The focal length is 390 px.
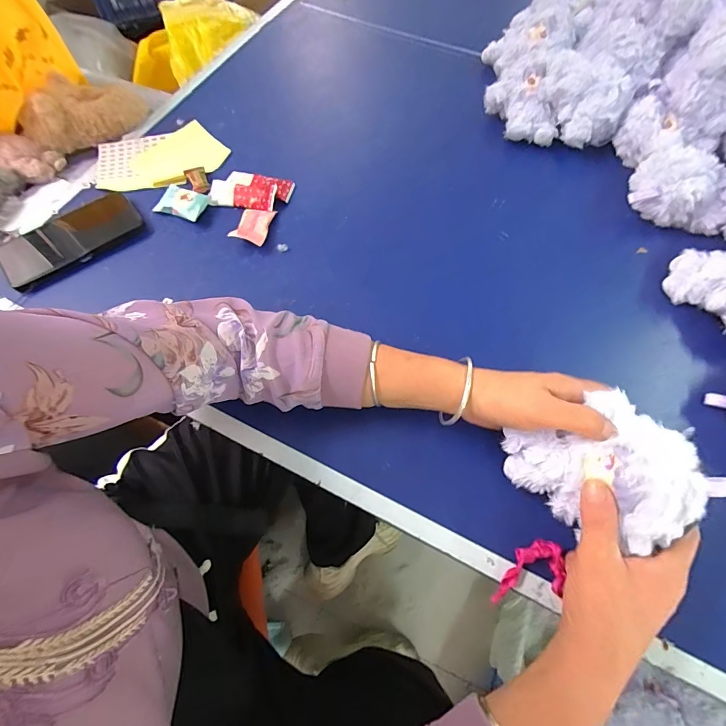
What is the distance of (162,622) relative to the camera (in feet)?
0.98

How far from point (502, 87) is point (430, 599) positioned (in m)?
0.92

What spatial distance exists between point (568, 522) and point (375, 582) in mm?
615

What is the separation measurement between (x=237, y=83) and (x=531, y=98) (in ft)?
1.49

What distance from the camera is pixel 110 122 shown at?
56.8cm

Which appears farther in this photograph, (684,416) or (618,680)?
(684,416)

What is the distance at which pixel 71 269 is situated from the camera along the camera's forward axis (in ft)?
1.51

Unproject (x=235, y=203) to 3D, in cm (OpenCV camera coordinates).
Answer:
(-17.0, -21.2, 51.6)

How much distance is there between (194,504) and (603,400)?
452mm

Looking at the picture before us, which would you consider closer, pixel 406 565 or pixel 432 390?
pixel 432 390

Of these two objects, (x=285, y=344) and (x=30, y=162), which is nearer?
(x=285, y=344)

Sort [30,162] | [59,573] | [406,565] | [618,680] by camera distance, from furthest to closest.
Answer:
[406,565]
[30,162]
[618,680]
[59,573]

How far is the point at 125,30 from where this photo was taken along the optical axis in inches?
42.05

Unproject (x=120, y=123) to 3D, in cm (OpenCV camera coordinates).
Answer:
(-35.9, -35.4, 57.2)

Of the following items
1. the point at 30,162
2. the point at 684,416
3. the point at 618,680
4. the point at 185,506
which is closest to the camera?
the point at 618,680

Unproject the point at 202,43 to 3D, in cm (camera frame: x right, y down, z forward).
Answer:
(-31.6, -63.1, 76.2)

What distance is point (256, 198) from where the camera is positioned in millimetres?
513

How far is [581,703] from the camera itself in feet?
0.83

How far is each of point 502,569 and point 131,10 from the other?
1.51m

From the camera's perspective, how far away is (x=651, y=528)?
0.26 m

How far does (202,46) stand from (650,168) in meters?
0.83

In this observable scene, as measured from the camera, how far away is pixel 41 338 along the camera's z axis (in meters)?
0.23

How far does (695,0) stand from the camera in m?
0.51
